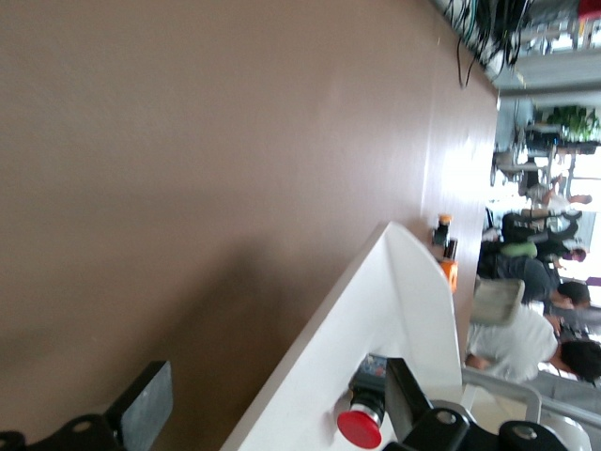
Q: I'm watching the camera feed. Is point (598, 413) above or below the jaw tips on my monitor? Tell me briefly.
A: Point (598, 413) appears below the jaw tips in the picture.
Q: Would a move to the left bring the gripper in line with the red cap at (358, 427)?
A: no
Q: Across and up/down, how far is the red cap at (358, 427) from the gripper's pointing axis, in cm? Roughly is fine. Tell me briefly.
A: Shift 5 centimetres right and 11 centimetres down.
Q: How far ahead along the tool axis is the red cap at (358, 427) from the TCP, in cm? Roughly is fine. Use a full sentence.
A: The forward distance from the fingertips along the gripper's axis to the red cap at (358, 427) is 12 centimetres.
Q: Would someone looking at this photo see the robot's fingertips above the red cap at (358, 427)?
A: Yes.
